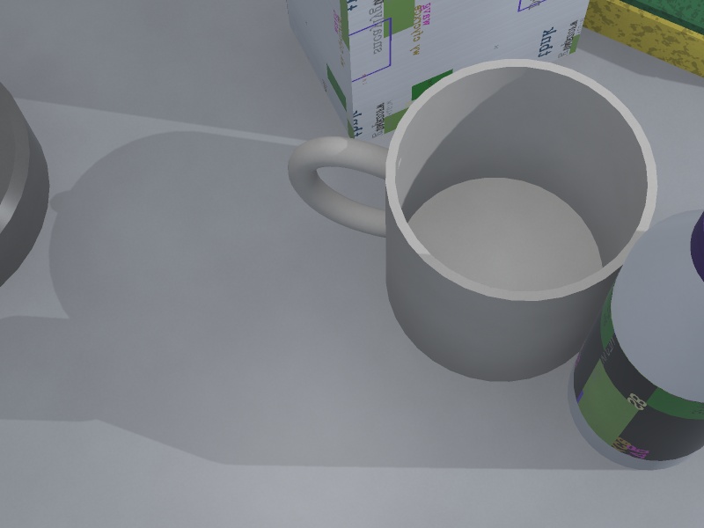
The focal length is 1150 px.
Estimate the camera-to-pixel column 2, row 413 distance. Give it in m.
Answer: About 0.416 meters
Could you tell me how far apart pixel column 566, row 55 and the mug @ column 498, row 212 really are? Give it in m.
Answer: About 0.079 meters
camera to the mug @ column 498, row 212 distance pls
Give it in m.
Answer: About 0.437 meters
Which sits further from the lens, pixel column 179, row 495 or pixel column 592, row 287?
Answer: Pixel column 179, row 495
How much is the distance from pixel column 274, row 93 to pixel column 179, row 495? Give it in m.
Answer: About 0.165 meters
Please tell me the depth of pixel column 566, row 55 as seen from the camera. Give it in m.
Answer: About 0.467 meters
